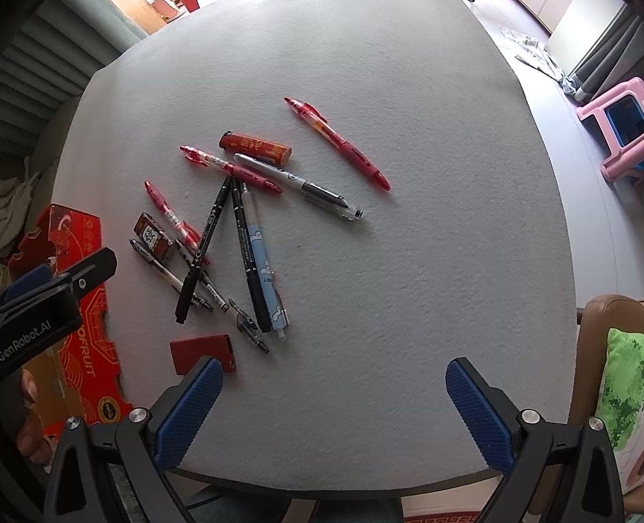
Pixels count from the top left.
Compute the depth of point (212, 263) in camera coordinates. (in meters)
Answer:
0.236 meters
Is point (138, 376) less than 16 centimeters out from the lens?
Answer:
no
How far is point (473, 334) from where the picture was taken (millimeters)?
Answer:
195 millimeters
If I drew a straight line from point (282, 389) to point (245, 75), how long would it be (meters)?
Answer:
0.342 meters
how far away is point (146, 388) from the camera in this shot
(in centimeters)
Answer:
23.9 centimeters
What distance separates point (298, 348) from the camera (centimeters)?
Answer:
21.6 centimeters
